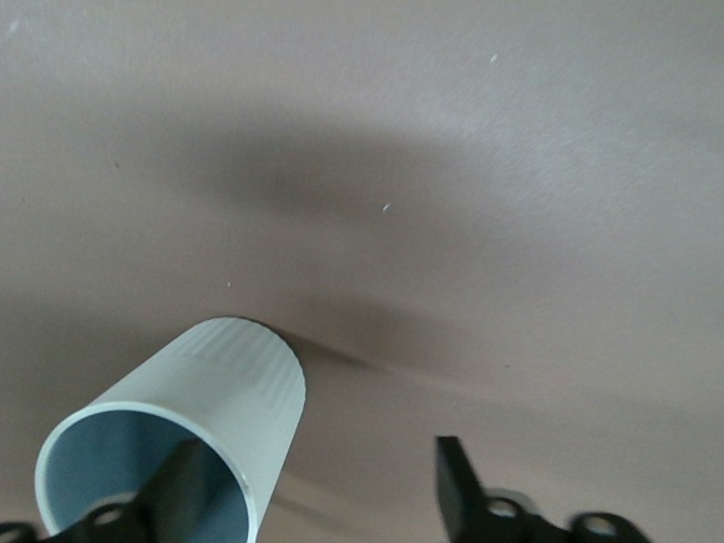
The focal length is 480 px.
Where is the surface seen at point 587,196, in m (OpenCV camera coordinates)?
(0.102, -0.034, 0.219)

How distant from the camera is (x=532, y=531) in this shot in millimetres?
104

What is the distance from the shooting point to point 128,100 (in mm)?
228

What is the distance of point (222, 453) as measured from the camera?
162 mm

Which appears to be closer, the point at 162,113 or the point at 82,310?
the point at 162,113

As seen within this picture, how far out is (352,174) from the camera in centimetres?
22.7

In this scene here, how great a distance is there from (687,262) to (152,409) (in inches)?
9.18

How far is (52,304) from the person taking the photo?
10.21 inches

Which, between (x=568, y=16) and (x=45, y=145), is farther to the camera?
(x=45, y=145)

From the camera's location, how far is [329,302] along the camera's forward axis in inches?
9.60

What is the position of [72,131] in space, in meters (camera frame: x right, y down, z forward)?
(-0.143, -0.069, 0.234)

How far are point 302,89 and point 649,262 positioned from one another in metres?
0.178

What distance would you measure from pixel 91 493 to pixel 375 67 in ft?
0.715

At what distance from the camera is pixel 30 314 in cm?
26.2

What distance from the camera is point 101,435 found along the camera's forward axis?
20.2 cm

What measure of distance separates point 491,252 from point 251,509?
150 millimetres

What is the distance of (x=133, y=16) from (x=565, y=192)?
0.698 feet

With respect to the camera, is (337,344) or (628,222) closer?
(628,222)

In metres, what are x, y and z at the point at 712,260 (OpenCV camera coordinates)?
(0.159, -0.005, 0.220)

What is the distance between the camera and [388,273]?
0.777ft

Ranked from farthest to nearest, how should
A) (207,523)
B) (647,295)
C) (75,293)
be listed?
(75,293) > (647,295) > (207,523)

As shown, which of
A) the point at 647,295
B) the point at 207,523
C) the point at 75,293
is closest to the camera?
the point at 207,523

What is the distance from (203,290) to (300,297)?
0.169 ft
